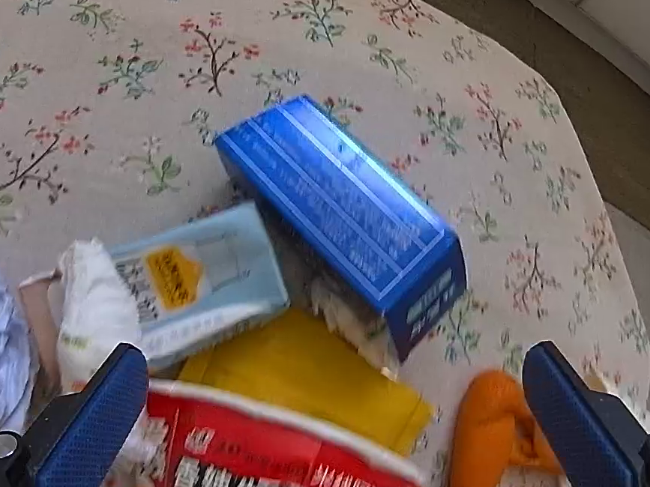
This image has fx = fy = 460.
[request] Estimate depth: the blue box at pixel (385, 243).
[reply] Approximately 19.6 centimeters
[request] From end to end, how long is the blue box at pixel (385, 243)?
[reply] Approximately 12.8 centimeters
